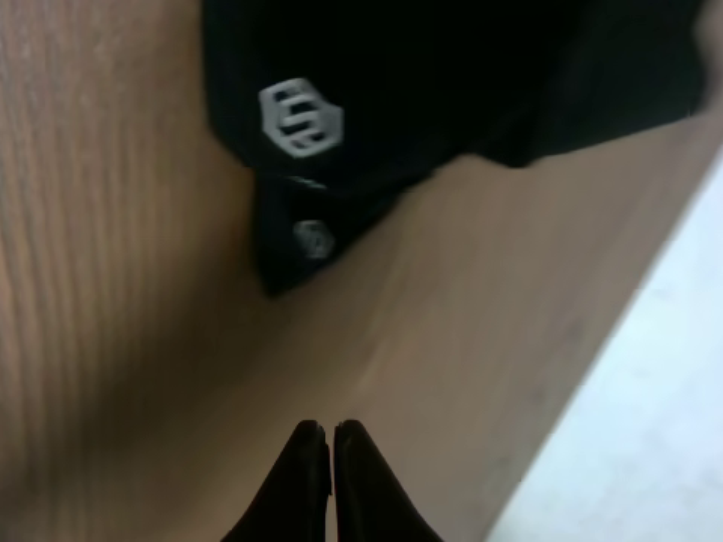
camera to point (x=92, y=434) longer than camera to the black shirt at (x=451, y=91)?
yes

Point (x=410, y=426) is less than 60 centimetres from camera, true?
yes

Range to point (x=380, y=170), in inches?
7.5

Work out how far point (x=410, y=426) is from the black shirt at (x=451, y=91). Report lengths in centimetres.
28.9

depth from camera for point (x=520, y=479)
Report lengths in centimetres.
68.9

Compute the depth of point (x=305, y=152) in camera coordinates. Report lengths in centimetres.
17.9

